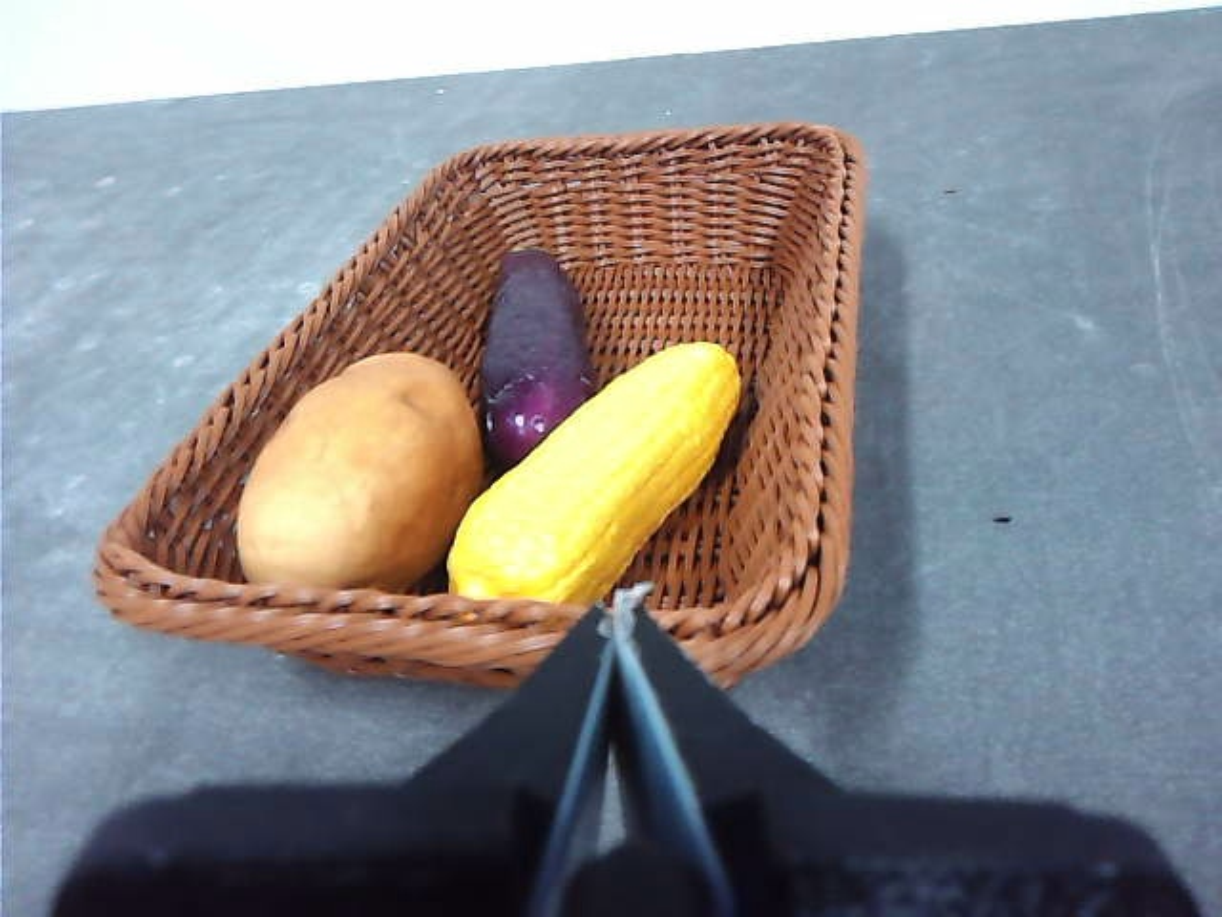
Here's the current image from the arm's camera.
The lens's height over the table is 0.209m.
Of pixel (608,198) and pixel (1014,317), pixel (1014,317) is lower.
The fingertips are 0.103m off the table.
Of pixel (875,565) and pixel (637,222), pixel (637,222) is higher.
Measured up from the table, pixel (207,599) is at 0.064m.
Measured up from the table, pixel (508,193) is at 0.046m.
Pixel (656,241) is 0.021m above the table.
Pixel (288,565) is 0.055m above the table.
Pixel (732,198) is 0.039m above the table.
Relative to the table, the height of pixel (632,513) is 0.040m.
